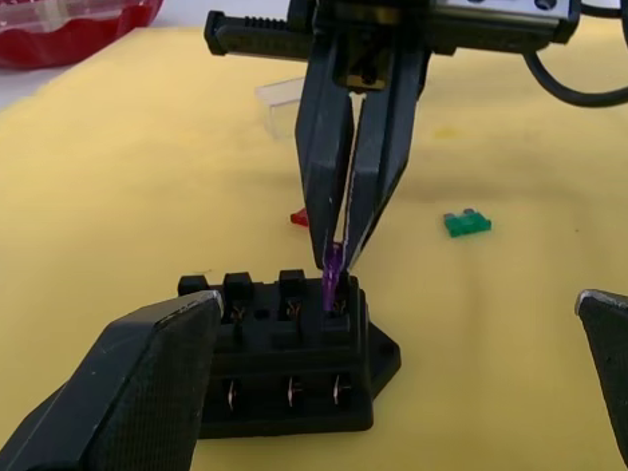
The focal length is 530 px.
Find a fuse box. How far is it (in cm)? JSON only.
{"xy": [289, 360], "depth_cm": 15.4}
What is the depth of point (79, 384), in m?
0.064
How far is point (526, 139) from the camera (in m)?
0.294
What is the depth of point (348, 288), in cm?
16.4
